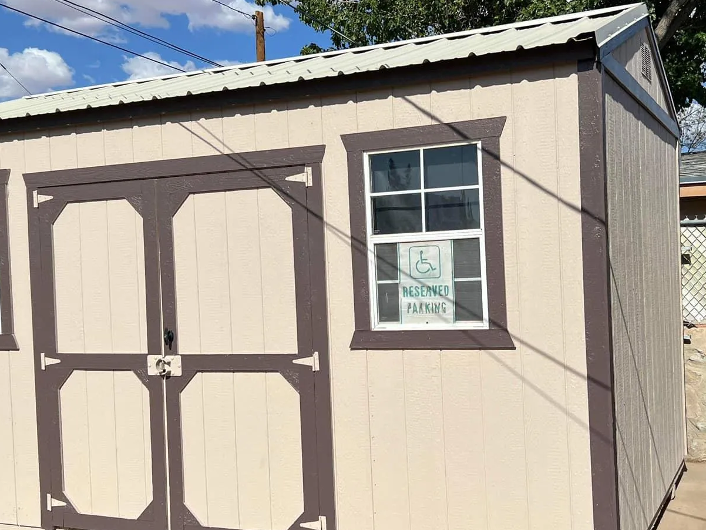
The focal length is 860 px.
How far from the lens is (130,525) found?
5617 millimetres

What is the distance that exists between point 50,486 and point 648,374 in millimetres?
4066

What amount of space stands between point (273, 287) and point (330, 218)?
568 mm

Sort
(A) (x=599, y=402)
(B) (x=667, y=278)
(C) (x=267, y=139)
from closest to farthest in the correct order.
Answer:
1. (A) (x=599, y=402)
2. (C) (x=267, y=139)
3. (B) (x=667, y=278)

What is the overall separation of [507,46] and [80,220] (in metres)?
3.03

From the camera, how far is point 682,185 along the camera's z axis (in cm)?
984

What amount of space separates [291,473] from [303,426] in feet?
0.99

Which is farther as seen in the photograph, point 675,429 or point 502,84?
point 675,429

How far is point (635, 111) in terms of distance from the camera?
5.42 m

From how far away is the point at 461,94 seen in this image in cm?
466

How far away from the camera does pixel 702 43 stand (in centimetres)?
1191

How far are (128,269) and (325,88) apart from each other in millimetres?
1784

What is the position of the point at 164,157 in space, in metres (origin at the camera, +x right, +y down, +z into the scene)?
(-1.20, -0.68, 5.53)

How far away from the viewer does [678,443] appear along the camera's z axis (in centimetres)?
683

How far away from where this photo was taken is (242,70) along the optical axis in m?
6.11

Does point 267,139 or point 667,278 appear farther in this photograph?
point 667,278

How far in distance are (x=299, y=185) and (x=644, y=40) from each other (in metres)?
2.53

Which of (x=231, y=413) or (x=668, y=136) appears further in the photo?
(x=668, y=136)

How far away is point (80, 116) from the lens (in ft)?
18.8

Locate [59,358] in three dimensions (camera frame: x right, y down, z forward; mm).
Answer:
(-1977, 631, 5849)

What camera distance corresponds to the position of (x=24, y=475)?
5988 mm

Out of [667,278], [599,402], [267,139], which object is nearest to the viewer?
[599,402]

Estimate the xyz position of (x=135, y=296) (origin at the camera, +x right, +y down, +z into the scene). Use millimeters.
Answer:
(-1403, 204, 5613)
